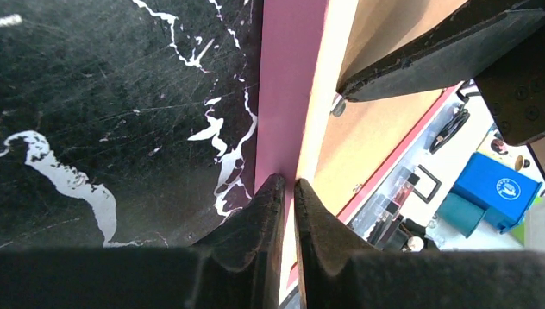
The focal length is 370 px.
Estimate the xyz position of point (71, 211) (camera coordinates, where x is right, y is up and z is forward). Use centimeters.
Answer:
(-4.7, -1.3, 9.0)

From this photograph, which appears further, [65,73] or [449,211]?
[449,211]

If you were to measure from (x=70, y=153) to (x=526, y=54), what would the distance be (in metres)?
0.171

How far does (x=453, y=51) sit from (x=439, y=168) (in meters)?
2.732

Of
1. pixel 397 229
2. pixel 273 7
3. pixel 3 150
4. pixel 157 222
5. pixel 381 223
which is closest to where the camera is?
pixel 3 150

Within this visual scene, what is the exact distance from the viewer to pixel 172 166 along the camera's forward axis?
0.110 m

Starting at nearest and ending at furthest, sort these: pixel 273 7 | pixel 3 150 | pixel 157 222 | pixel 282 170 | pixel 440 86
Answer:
pixel 3 150
pixel 273 7
pixel 157 222
pixel 282 170
pixel 440 86

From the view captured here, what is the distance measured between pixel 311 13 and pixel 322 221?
5.2cm

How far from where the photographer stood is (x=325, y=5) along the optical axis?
0.086 meters

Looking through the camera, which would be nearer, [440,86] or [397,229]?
[440,86]

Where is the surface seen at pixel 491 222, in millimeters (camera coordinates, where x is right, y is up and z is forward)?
(1606, -495, 2641)

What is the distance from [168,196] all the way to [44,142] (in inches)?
1.92

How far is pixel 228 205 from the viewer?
158mm

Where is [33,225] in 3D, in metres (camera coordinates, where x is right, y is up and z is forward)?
(-0.051, -0.015, 0.083)

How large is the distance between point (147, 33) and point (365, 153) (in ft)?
0.688

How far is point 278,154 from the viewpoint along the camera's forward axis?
0.455 ft

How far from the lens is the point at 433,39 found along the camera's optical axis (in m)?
0.132

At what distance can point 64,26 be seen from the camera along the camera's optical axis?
0.063 metres

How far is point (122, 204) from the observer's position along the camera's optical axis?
10.3 centimetres

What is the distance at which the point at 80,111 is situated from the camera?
0.075 metres

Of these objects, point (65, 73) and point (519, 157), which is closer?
point (65, 73)

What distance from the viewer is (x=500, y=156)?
8.998 ft

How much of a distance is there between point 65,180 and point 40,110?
0.020 metres
